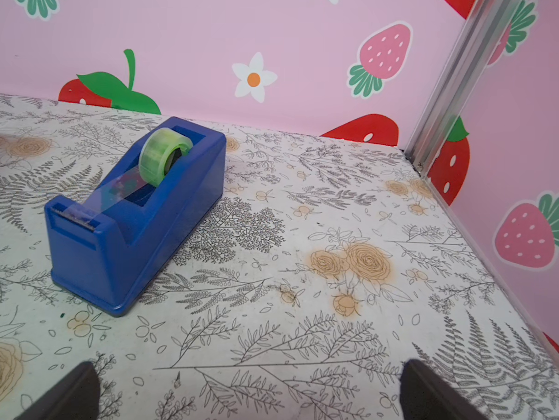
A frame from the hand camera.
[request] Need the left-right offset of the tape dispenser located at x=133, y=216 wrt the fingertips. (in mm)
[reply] The left/right gap between the gripper fingers and the tape dispenser located at x=133, y=216 measures 76 millimeters left.
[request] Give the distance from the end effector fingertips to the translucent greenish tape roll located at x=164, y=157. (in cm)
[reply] The gap between the jaw tips and the translucent greenish tape roll located at x=164, y=157 is about 16.5 centimeters.
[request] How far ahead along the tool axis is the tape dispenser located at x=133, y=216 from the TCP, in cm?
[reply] Along the gripper's pointing direction, the tape dispenser located at x=133, y=216 lies ahead of the fingertips by 12.1 centimeters.
